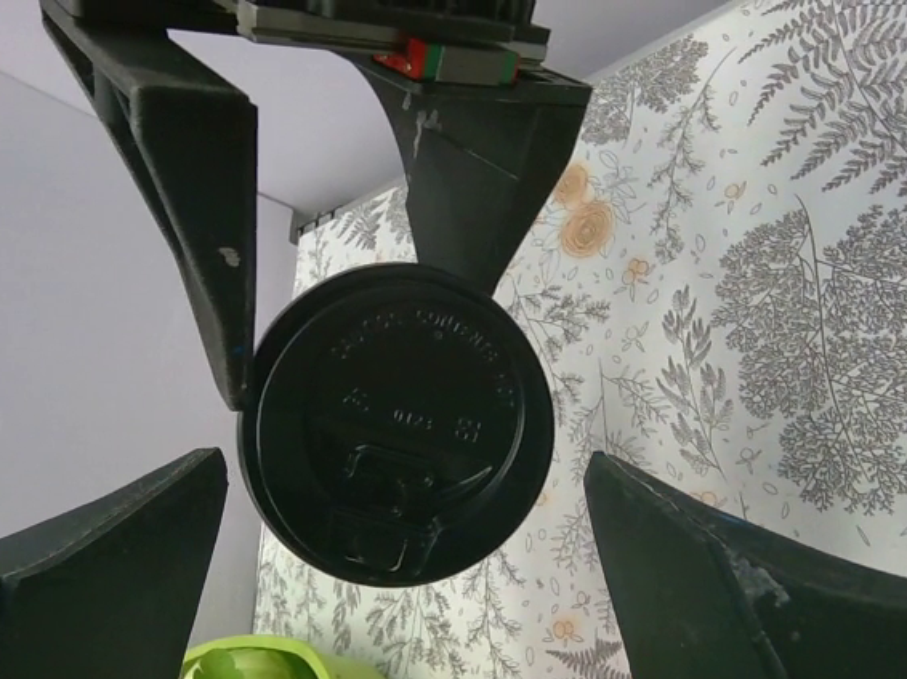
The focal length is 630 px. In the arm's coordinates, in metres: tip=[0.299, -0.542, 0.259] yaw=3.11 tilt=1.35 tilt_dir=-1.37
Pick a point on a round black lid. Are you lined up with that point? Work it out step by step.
Round black lid: at (398, 420)
Where the gripper would land if lowered straight down: (488, 486)
Error right in the picture: about -0.010 m
Error up in the picture: about 0.015 m
Picture right, in the arm's axes = (cos(yaw), sin(yaw)) = (cos(3.11), sin(3.11)) = (-1.000, 0.032)
Picture up, in the arm's axes = (-sin(yaw), cos(yaw)) = (-0.032, -1.000)
Move = error right * picture right + error up * picture up = -0.010 * (-1.000, 0.032) + 0.015 * (-0.032, -1.000) = (0.010, -0.015) m
Goal = tip + move = (0.299, -0.542) + (0.010, -0.015) = (0.309, -0.557) m
Distance to move = sqrt(0.010^2 + (-0.015)^2) = 0.018 m
Lined up (within 0.02 m)? 0.018 < 0.02, so yes
